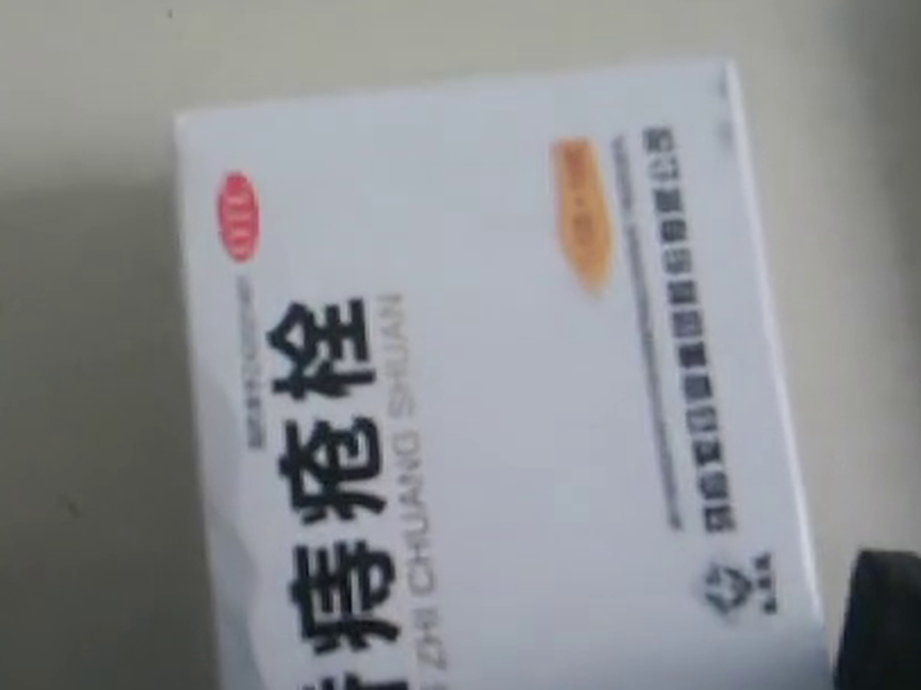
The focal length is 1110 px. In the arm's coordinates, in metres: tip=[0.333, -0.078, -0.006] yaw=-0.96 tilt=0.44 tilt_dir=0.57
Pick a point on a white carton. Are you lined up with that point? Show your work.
White carton: at (502, 514)
Spot straight below the gripper: (419, 624)
Offset right in the picture: about 0.006 m
Offset up in the picture: about 0.014 m
Picture right, in the arm's axes = (cos(yaw), sin(yaw)) = (cos(-0.96), sin(-0.96)) = (0.574, -0.819)
Picture up, in the arm's axes = (-sin(yaw), cos(yaw)) = (0.819, 0.574)
Move = offset right * picture right + offset up * picture up = 0.006 * (0.574, -0.819) + 0.014 * (0.819, 0.574) = (0.015, 0.003) m
Goal = tip + move = (0.333, -0.078) + (0.015, 0.003) = (0.348, -0.075) m
Length of the move = sqrt(0.015^2 + 0.003^2) = 0.015 m
Lined up (within 0.02 m)? 0.015 < 0.02, so yes
